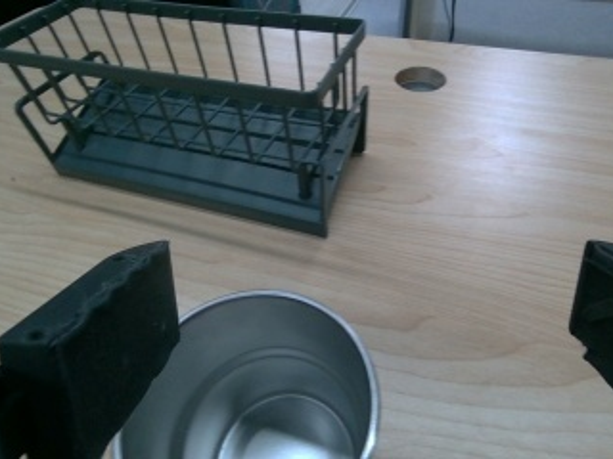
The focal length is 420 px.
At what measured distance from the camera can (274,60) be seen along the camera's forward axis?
1.477 feet

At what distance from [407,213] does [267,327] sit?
0.504 feet

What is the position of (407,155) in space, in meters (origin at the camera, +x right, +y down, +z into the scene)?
(0.080, -0.058, 0.323)

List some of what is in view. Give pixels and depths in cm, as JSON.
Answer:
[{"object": "cup", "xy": [259, 381], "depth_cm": 19.0}]

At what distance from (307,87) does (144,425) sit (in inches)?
13.22

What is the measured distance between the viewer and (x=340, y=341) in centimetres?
14.6

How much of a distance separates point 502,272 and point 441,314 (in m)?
0.050

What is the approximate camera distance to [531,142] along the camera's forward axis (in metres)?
0.320

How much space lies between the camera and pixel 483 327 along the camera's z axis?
8.68 inches

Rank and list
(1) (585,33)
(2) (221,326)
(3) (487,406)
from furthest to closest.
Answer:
(1) (585,33) → (3) (487,406) → (2) (221,326)

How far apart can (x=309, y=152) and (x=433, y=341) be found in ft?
0.483

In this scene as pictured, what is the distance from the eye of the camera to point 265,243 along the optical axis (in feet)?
0.906

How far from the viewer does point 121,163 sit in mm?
321

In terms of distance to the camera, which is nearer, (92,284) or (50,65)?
(92,284)

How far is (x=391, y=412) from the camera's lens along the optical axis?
0.198 metres

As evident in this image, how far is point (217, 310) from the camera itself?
0.152m

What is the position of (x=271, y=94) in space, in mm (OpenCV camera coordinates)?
(-18, -70, 218)

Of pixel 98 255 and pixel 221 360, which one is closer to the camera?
pixel 221 360
